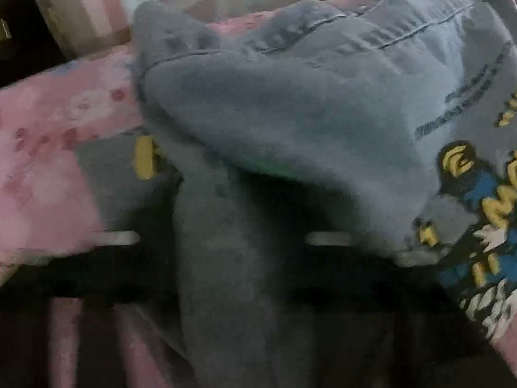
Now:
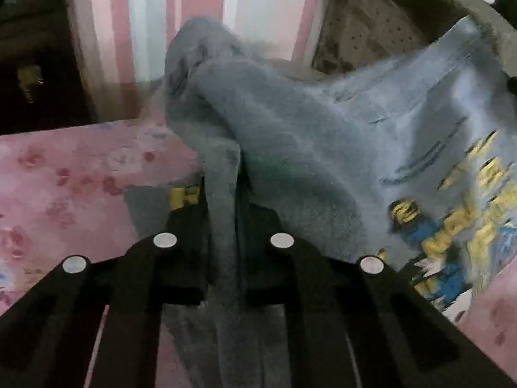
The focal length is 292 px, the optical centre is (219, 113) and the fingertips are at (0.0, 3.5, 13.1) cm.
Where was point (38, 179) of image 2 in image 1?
out of view
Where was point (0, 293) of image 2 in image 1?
out of view
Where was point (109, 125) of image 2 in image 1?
[72, 64]
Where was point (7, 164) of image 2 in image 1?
out of view
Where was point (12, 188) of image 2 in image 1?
out of view
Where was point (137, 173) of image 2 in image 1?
[103, 119]
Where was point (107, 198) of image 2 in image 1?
[68, 158]
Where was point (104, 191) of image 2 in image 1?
[65, 149]
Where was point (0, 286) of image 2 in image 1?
out of view
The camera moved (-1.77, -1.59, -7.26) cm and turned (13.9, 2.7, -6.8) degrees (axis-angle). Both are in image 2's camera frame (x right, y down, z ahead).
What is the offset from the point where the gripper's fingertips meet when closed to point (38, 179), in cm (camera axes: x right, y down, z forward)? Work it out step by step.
Match in image 1: out of view, so can't triangulate
Depth ~ 23.6 cm
Right of the camera ~ -17.5 cm
Down from the camera ~ 6.3 cm
From the fingertips = (right, down, depth) - fingertips = (-17.5, 6.3, 23.6) - (0.0, 3.5, 13.1) = (-17.5, 2.8, 10.5) cm
Would the fingertips close on that exact spot? no
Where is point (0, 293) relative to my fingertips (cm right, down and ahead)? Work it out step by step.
Match in image 1: out of view, so can't triangulate
Depth ~ 14.6 cm
Right of the camera ~ -17.3 cm
Down from the camera ~ 14.2 cm
From the fingertips = (right, down, depth) - fingertips = (-17.3, 14.2, 14.6) - (0.0, 3.5, 13.1) = (-17.3, 10.7, 1.5) cm
Would the fingertips close on that exact spot? no
